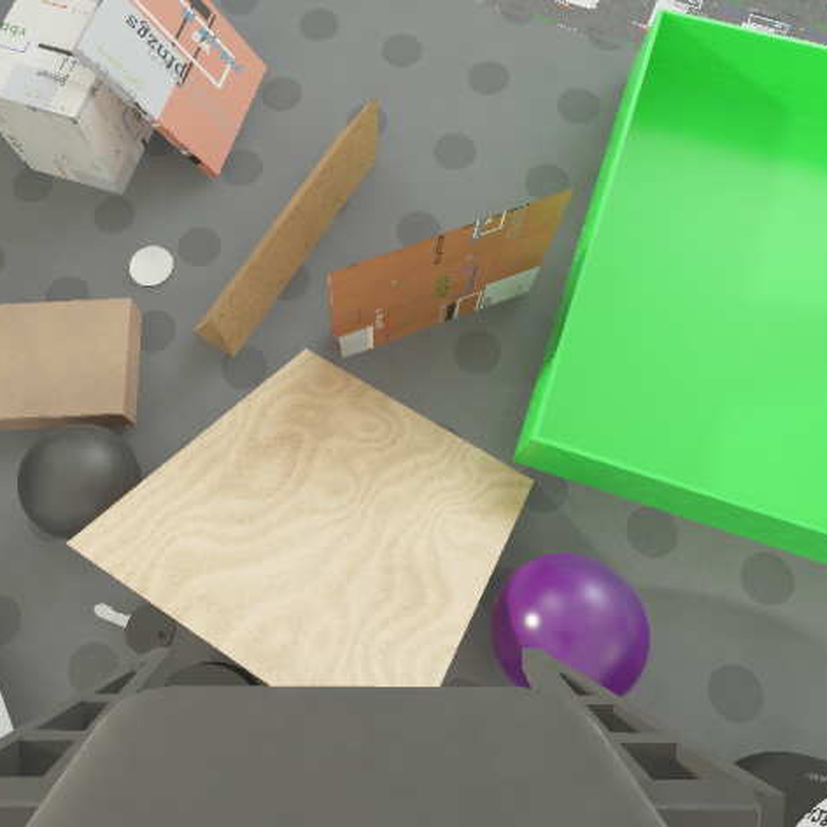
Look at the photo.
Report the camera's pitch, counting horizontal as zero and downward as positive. Approx. 73 deg
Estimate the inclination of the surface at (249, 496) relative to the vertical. Approx. 52 deg
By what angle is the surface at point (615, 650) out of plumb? Approx. 67 deg
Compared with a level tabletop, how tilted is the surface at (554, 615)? Approx. 24 deg
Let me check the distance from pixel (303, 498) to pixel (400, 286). Approx. 10.8 centimetres
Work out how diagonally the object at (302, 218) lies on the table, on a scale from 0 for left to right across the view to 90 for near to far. Approx. 59 deg
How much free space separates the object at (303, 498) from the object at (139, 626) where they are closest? Approx. 1.5 centimetres
